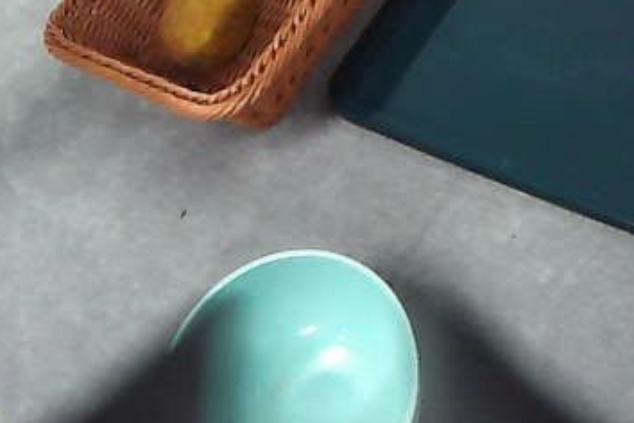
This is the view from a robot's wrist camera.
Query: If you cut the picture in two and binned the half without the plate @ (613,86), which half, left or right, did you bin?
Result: Left
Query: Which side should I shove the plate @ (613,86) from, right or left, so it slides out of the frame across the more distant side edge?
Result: Right
